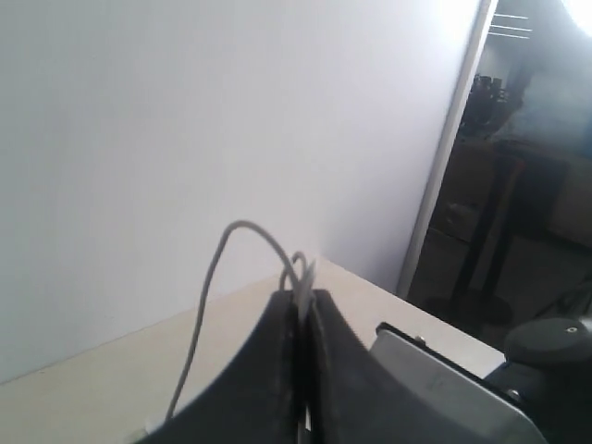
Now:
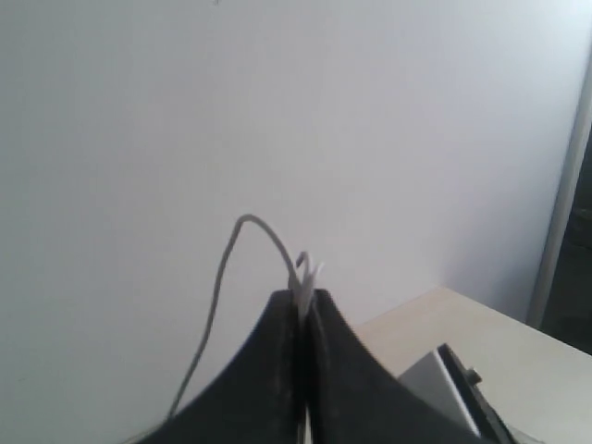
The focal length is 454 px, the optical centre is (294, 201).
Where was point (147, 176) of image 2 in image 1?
[23, 118]
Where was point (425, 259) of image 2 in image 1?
[306, 231]
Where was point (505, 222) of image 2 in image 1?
[380, 204]
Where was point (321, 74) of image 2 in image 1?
[214, 42]
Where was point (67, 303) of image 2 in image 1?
out of view
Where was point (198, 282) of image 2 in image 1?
[75, 233]
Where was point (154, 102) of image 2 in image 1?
[34, 43]
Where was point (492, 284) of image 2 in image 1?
[366, 259]
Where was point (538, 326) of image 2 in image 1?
[406, 298]
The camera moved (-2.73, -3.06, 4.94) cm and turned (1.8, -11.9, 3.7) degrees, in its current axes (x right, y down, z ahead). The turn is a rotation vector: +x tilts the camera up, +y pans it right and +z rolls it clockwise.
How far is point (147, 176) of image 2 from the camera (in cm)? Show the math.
Same point in image 1: (23, 118)
Lens distortion: small
Corrected for the turn = (23, 118) rotated by (-1.8, 11.9, -3.7) degrees = (135, 153)
Parallax in y = 153 - 176 = -23 px
Pixels from centre = 153 - 201 = -48 px
Depth = (focal length * move down - pixels from centre * move ahead) / parallax = (454 * (-3.06) - (-48) * 4.94) / (-23) = (-1389.24 - (-237.12)) / (-23) = -1152.12 / (-23) = 50.1 cm
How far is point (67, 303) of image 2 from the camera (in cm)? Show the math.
Same point in image 1: out of view, so can't triangulate
Estimated depth ≈ 49.2 cm
